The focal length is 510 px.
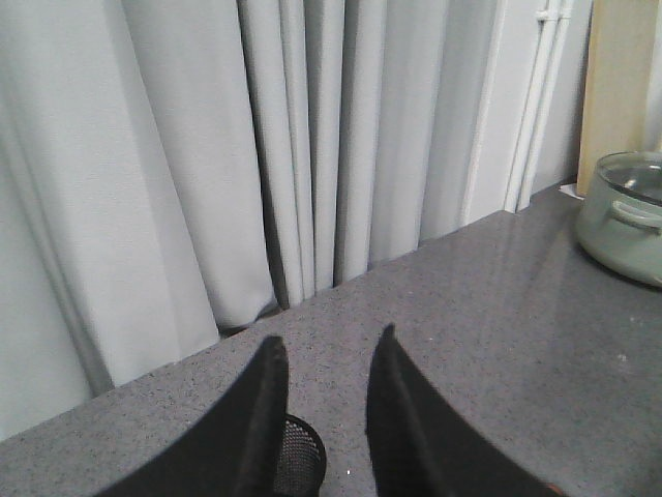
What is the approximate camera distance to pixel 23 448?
48.1cm

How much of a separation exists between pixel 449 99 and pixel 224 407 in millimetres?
751

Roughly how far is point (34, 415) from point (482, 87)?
724 mm

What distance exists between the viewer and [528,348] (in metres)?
0.62

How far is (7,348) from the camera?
45.6 cm

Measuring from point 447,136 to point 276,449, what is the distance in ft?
2.47

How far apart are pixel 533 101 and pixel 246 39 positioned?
0.55 meters

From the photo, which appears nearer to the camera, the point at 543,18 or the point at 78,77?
the point at 78,77

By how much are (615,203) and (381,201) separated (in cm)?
33.0

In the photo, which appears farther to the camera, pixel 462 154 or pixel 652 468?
pixel 462 154

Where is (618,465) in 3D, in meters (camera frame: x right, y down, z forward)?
(0.268, 0.222, 0.481)

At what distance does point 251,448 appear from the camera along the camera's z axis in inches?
3.05

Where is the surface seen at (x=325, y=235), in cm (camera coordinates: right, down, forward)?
(-0.9, 1.1, 71.4)

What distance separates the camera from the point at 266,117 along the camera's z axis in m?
0.57

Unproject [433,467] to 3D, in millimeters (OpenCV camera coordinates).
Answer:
(15, 35, 76)

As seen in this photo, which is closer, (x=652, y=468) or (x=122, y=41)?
(x=122, y=41)

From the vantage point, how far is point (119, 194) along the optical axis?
45.9 centimetres

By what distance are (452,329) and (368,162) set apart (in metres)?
0.25

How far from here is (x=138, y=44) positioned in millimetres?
460

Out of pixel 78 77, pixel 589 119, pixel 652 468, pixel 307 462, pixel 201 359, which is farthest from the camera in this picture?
pixel 589 119

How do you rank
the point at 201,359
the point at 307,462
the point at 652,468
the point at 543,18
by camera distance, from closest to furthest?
the point at 307,462 < the point at 652,468 < the point at 201,359 < the point at 543,18

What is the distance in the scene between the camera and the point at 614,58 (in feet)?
3.21

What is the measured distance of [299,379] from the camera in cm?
56.9
